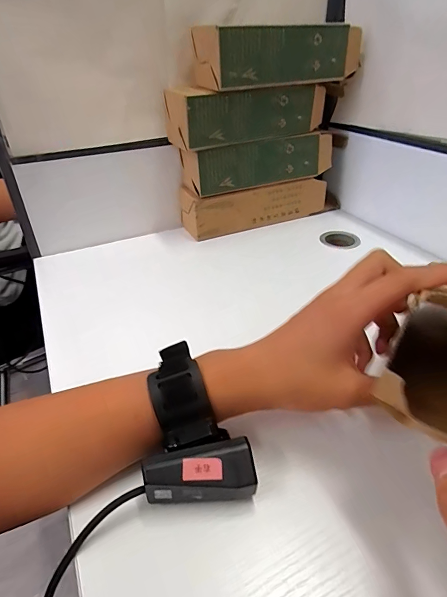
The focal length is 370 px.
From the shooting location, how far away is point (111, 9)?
0.43 metres

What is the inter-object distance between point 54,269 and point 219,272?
0.804 feet

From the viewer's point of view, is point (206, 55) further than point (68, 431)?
Yes

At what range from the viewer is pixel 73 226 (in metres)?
0.60

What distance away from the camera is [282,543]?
227 mm

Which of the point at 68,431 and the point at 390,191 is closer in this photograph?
the point at 68,431

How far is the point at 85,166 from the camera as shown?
523mm

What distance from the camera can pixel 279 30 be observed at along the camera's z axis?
457 millimetres

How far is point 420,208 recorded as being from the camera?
623 millimetres

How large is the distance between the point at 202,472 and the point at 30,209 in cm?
47.6

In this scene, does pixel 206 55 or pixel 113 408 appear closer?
pixel 113 408

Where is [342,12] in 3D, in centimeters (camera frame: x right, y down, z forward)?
(17.4, -41.8, 54.4)

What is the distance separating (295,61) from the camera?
48.7 cm

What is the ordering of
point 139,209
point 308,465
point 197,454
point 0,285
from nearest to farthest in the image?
point 197,454 < point 308,465 < point 139,209 < point 0,285

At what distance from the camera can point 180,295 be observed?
0.59 meters

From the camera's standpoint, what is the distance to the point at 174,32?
0.47 meters

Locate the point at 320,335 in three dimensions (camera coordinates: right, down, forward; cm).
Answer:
(6.2, 2.4, 23.9)

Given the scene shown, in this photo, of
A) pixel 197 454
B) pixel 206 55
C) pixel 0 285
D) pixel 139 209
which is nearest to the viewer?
pixel 197 454

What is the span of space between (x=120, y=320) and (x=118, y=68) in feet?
1.13

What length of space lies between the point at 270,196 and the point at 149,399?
0.43m

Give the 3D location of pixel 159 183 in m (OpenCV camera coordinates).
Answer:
(-0.102, -0.184, 0.593)

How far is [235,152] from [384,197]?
28.5cm

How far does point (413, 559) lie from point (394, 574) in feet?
0.05
